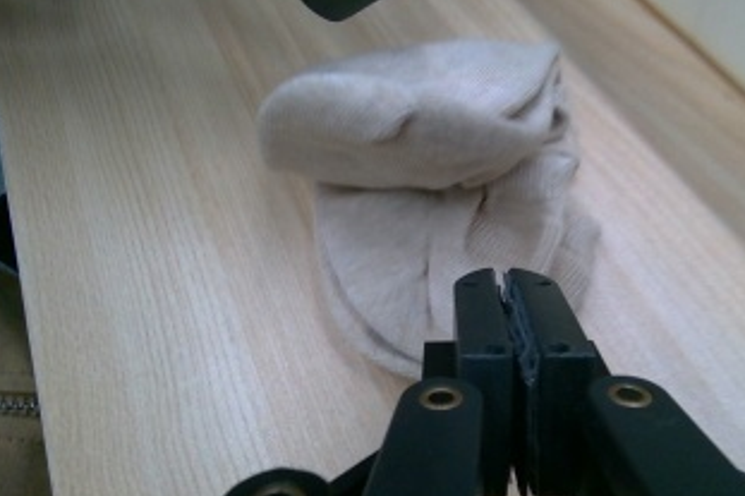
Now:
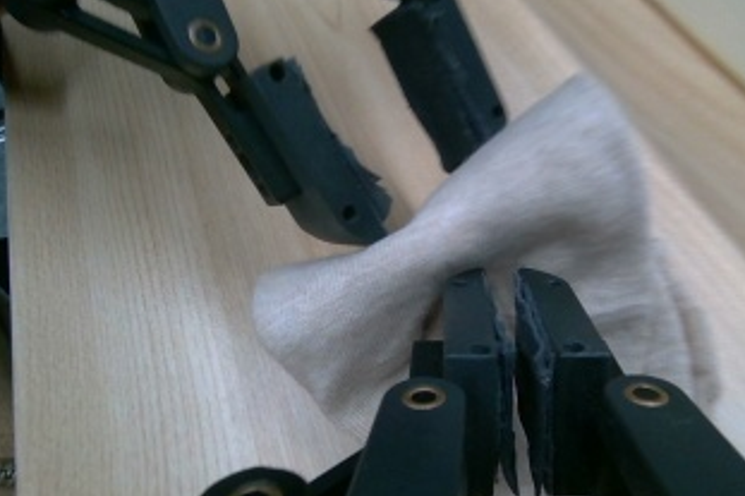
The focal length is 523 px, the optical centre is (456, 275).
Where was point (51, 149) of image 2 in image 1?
[39, 114]
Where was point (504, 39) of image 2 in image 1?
[463, 0]
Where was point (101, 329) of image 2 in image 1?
[103, 270]
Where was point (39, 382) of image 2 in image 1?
[49, 318]
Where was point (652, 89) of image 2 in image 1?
[600, 41]
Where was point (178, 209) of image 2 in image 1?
[167, 163]
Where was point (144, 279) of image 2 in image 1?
[140, 225]
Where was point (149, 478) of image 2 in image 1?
[159, 392]
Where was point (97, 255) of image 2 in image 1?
[93, 206]
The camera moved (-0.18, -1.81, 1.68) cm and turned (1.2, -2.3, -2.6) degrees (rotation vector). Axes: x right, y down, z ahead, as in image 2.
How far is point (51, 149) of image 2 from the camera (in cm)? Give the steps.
Same point in image 1: (39, 114)
Lens distortion: small
Corrected for the turn = (39, 114) rotated by (-1.2, 2.3, 2.6) degrees = (82, 113)
Shift in y = 113 - 149 = -36 px
Pixels from centre = 113 - 275 = -162 px
Depth = (focal length * move down - pixels from centre * move ahead) / shift = (523 * (-1.81) - (-162) * 1.68) / (-36) = (-946.63 - (-272.16)) / (-36) = -674.47 / (-36) = 18.7 cm
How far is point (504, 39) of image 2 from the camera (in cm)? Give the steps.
Same point in image 1: (463, 0)
Lens distortion: small
Corrected for the turn = (463, 0) rotated by (-1.2, 2.3, 2.6) degrees = (496, 14)
Shift in y = 14 - 39 = -25 px
Pixels from centre = 14 - 275 = -261 px
Depth = (focal length * move down - pixels from centre * move ahead) / shift = (523 * (-1.81) - (-261) * 1.68) / (-25) = (-946.63 - (-438.48)) / (-25) = -508.15 / (-25) = 20.3 cm
